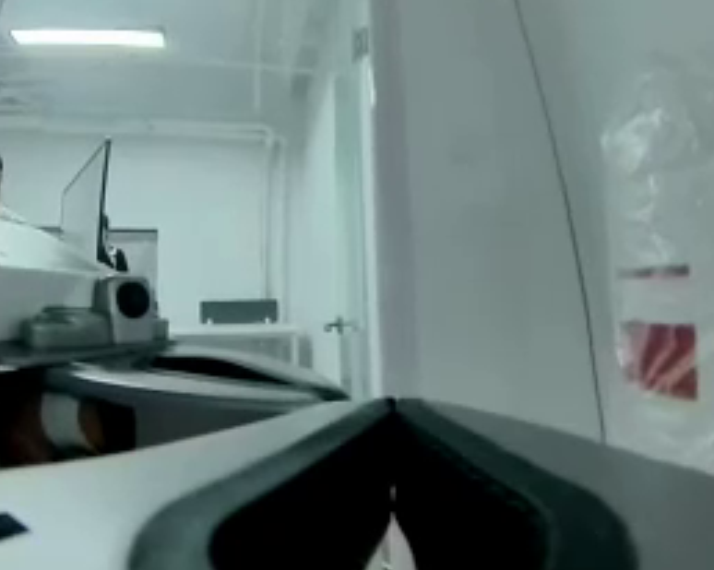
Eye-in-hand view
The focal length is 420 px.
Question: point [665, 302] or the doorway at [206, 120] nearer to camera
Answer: Point [665, 302] sits closer.

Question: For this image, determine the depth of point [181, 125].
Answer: It's 443.0 cm away.

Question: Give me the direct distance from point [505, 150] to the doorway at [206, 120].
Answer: Somewhere around 450.4 cm.

